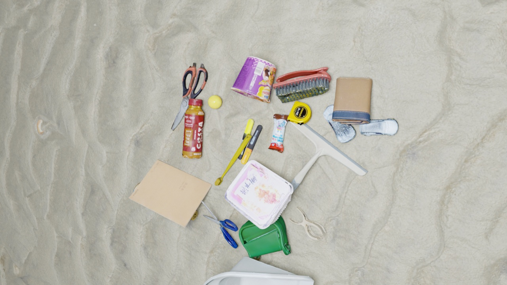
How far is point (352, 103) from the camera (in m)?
0.88
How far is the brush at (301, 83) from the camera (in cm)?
94.1
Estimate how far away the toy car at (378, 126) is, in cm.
88.7
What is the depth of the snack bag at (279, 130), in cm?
99.0
